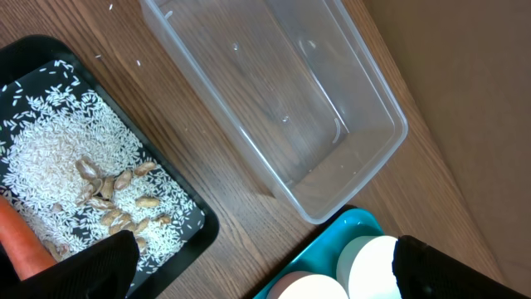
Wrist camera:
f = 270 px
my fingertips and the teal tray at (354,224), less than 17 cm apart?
No
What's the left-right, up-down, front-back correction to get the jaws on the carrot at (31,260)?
22.0 cm left; 13.1 cm down; 10.8 cm forward
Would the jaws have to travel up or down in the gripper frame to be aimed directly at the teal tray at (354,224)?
Down
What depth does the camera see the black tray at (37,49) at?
25.9 cm
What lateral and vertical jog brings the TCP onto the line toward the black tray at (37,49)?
22.2 cm left; 4.6 cm up
